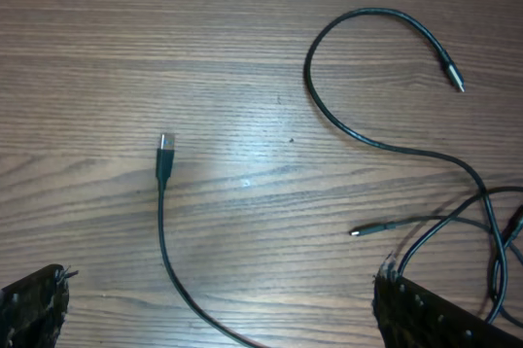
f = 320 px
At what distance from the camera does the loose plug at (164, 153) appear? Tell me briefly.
Maybe 28.6 centimetres.
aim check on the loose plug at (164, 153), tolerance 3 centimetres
no
